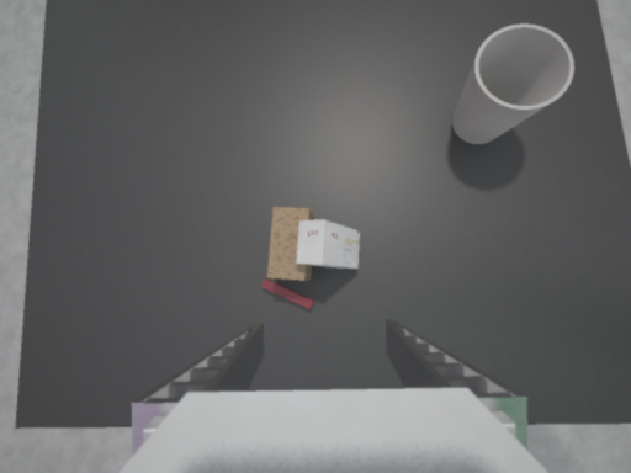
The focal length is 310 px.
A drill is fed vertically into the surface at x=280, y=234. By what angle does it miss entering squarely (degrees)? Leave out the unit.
0
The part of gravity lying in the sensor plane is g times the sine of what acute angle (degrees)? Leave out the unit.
10
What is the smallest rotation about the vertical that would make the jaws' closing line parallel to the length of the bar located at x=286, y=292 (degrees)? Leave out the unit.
25
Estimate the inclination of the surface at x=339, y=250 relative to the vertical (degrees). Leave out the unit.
29
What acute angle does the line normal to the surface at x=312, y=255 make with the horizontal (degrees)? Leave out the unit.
61
